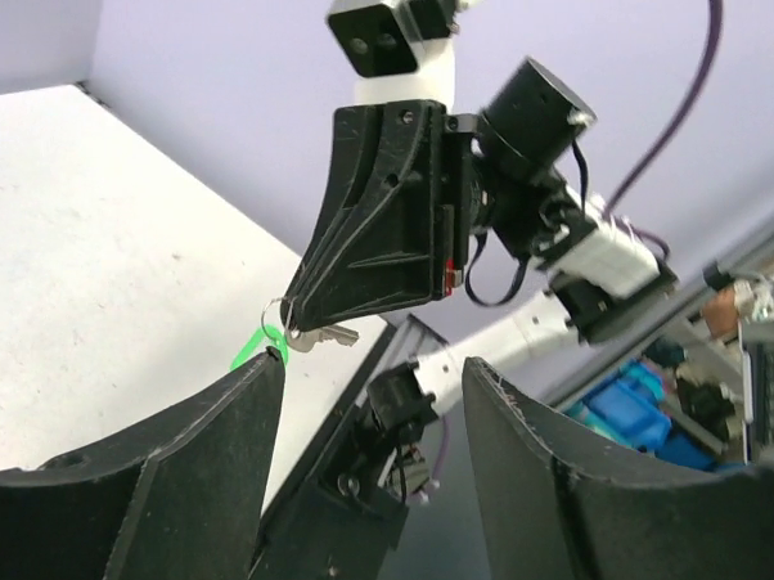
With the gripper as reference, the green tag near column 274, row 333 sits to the left.
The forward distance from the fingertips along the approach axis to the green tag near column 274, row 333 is 4.4cm.
